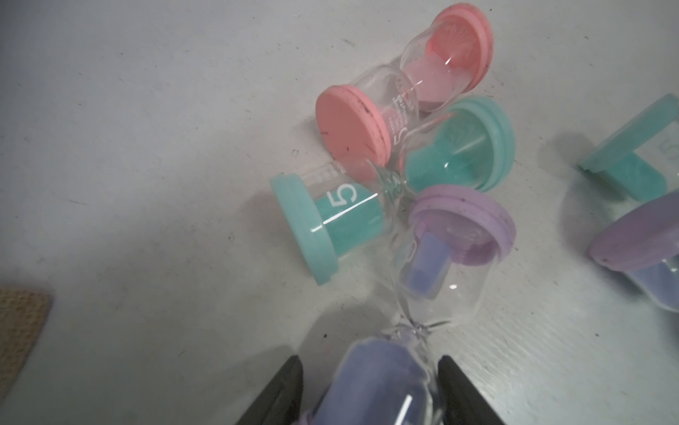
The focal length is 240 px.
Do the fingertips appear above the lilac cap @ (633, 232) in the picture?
no
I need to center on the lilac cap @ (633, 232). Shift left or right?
right
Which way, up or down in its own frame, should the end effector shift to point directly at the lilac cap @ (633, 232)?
up
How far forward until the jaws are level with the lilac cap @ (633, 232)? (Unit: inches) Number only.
1.5
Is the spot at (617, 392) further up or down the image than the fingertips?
down
